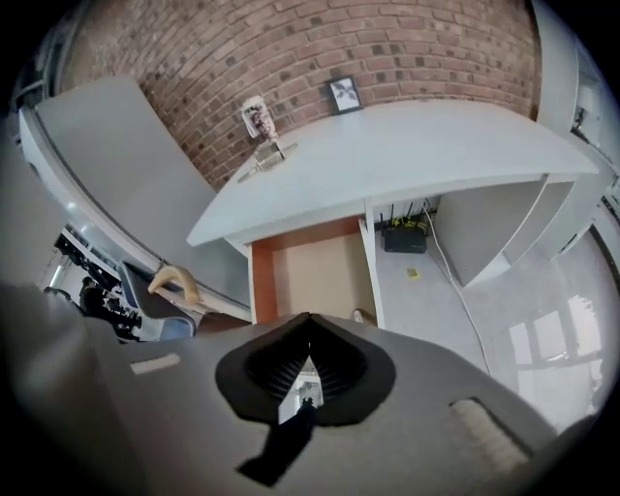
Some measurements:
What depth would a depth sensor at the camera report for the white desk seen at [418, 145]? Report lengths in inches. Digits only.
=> 6.0
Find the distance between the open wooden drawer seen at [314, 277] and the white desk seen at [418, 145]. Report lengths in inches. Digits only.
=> 13.9
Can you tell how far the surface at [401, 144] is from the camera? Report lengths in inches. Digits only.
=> 6.6
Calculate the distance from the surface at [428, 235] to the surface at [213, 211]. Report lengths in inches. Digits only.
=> 41.6
